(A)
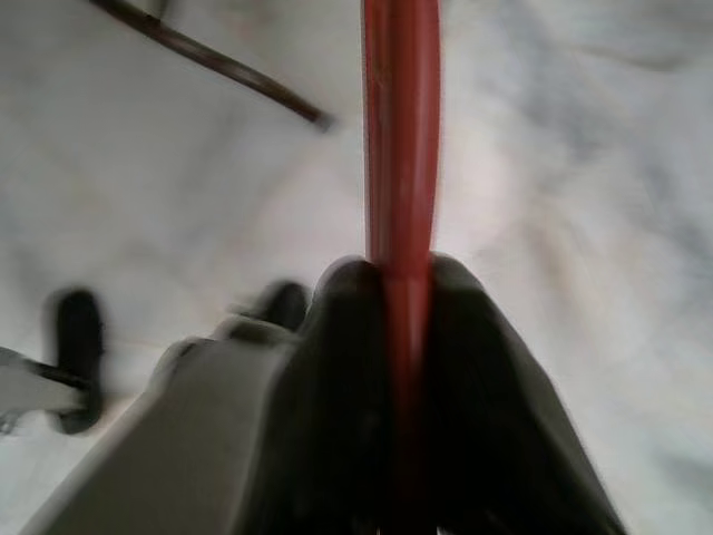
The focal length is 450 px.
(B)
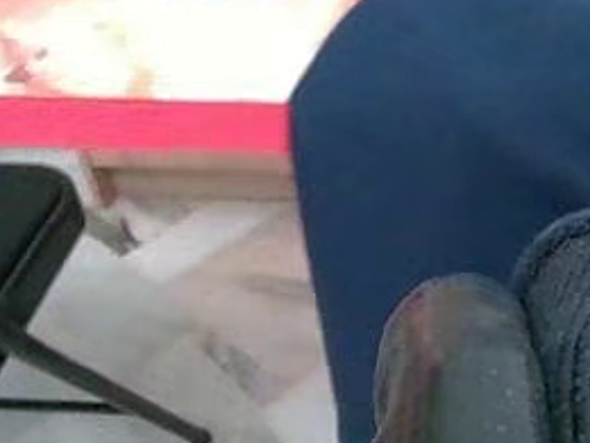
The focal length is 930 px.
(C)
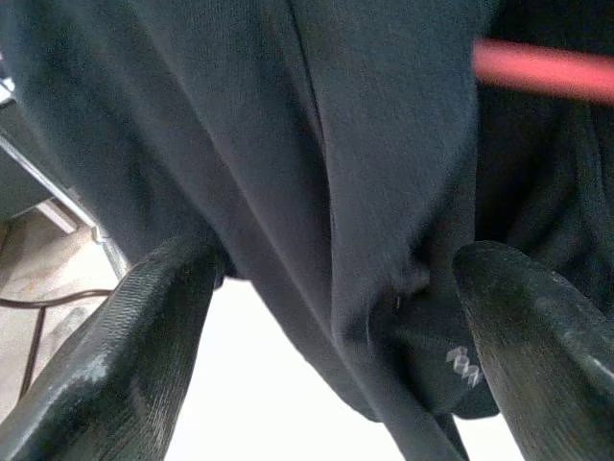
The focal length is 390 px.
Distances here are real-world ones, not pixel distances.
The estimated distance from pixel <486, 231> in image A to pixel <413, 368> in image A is 0.597 m.
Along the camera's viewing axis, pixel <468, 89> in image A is 0.617 m out.
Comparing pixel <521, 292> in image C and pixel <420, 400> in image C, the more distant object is pixel <420, 400> in image C.
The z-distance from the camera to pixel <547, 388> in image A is 0.063 m.
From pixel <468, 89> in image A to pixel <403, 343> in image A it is 0.621 m.
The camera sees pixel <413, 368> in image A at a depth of 0.067 m.
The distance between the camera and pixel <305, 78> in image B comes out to 0.278 m.
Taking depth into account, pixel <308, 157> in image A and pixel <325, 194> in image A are 0.054 m apart.
